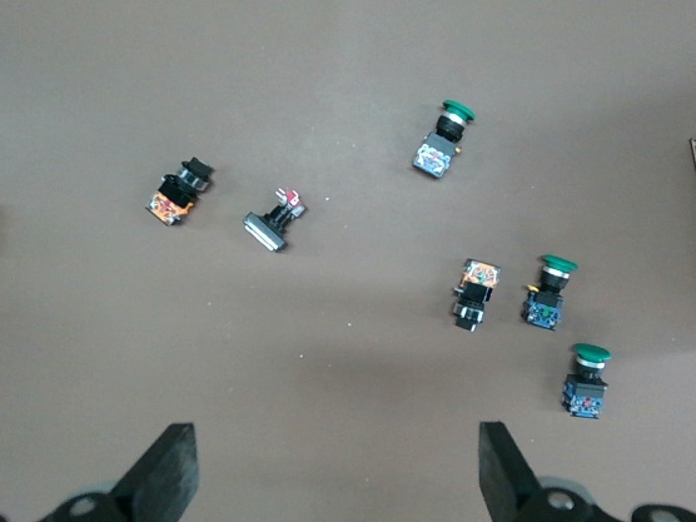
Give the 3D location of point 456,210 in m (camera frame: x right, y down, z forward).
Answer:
(0.122, -0.056, 0.540)

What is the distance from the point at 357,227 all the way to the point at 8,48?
1.420ft

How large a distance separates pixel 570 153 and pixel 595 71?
9.2cm

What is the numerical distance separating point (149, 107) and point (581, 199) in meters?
0.49

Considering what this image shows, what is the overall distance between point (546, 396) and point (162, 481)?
52.0 centimetres

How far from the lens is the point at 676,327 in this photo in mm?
538

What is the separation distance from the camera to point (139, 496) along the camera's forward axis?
0.12m

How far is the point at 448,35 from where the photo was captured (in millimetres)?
523

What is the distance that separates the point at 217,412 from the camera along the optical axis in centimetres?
57.9

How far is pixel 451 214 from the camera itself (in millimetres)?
541

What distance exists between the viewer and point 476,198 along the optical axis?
53.7 cm

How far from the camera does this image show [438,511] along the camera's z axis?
576 mm

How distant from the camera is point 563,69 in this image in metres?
0.52

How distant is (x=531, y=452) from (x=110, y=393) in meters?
0.51

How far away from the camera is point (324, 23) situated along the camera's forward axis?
0.53 meters

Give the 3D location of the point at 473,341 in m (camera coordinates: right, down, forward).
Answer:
(0.146, 0.093, 0.553)

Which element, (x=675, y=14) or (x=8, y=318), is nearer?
(x=675, y=14)

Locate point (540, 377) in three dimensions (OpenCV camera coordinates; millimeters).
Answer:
(224, 136, 553)

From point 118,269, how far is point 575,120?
54.4 cm

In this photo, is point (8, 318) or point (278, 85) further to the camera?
point (8, 318)

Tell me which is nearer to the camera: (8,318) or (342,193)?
(342,193)
